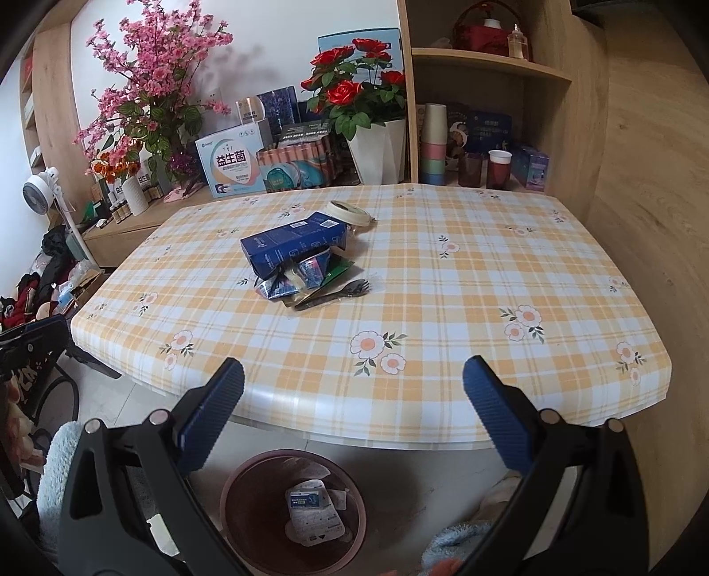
**Looking at this photo, what's the depth of the spot at <549, 216>? Roughly is fine.**
49 cm

**Estimate, in the real 3D scene, the distance from the spot at <312, 455> to the spot at <274, 259>. Roughly is fine.**
34 cm

**What's the z-distance of the spot at <274, 259> from the camera? Roughly is fine.**
35 cm

**Give me the depth of the spot at <379, 331>. Roughly is fine.**
32 cm

